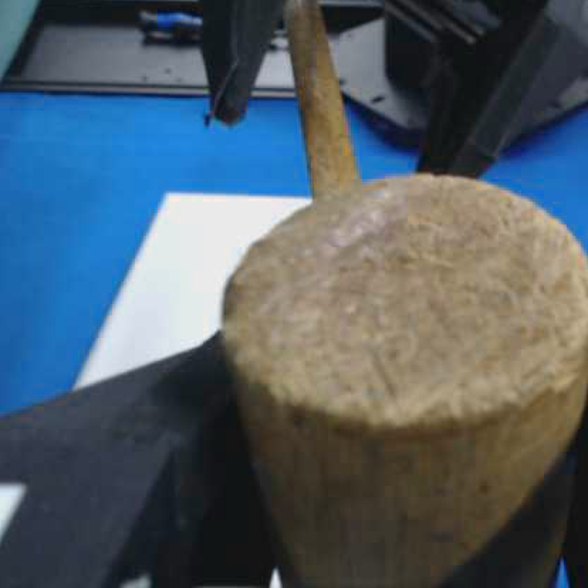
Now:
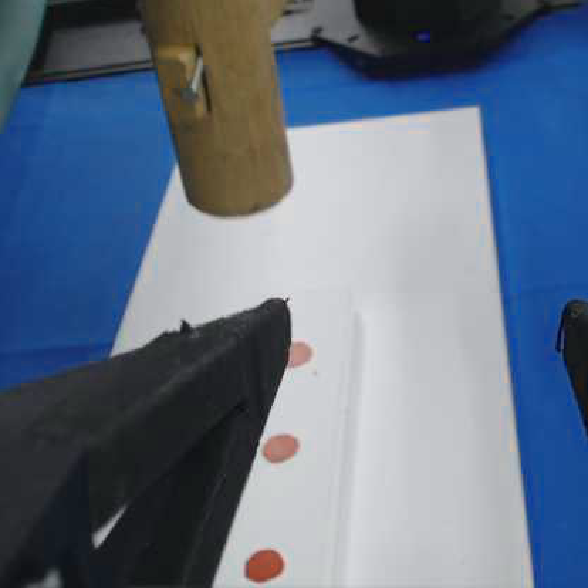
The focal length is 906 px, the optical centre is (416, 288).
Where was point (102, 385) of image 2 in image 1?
on the gripper
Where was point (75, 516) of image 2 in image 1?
on the gripper
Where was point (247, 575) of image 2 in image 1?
out of view
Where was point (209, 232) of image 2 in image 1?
[179, 313]
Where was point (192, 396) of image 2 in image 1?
on the gripper
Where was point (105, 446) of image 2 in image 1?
on the gripper
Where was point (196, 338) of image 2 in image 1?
on the gripper
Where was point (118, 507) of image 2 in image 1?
on the gripper
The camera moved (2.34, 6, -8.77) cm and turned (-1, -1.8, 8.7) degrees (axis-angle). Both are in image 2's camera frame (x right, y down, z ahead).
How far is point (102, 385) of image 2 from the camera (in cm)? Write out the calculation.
In image 1: it moves with the camera, so can't triangulate
Depth ~ 11.2 cm
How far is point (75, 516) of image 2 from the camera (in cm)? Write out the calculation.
In image 1: it moves with the camera, so can't triangulate
Depth ~ 9.0 cm
